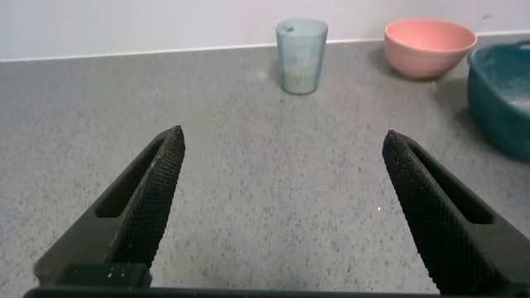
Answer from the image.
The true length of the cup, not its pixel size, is 13.5 centimetres.
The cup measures 7.4 centimetres across.
